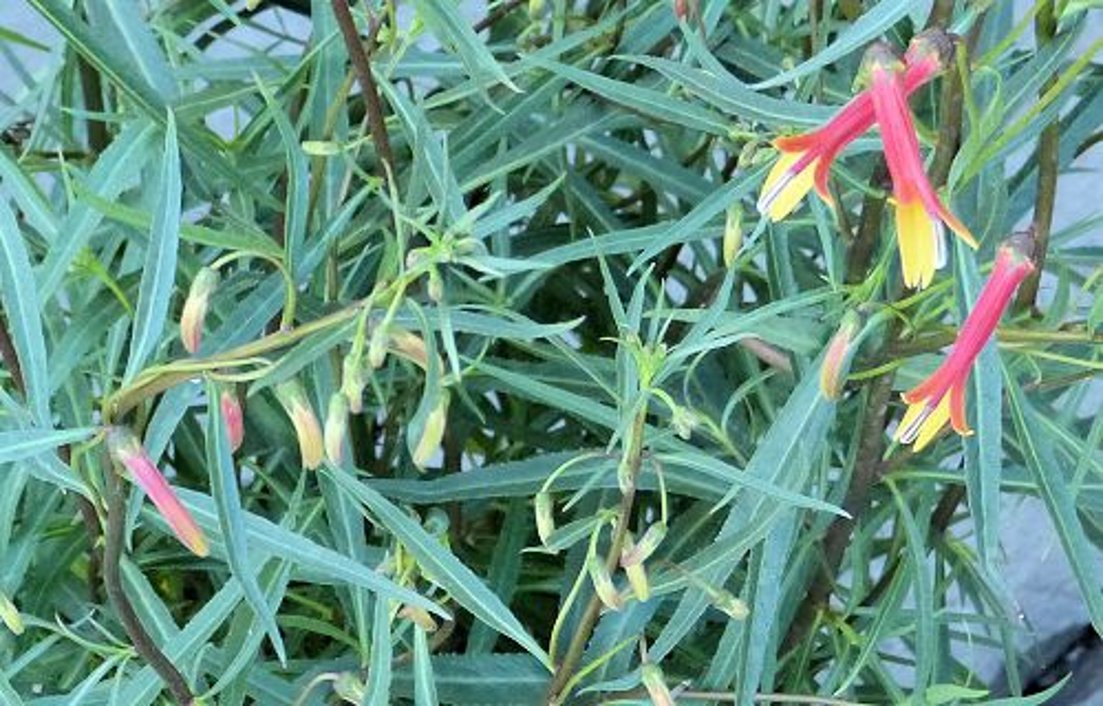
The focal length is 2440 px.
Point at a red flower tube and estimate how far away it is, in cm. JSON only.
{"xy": [909, 175], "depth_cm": 34.9}
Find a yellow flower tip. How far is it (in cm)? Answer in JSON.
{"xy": [916, 243], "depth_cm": 35.3}
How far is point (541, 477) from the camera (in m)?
0.488
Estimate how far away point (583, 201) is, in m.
0.561
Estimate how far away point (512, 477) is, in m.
0.491
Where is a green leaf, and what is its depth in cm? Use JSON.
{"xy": [234, 517], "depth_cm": 40.0}
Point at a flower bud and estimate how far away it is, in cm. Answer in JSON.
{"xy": [155, 488], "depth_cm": 38.3}
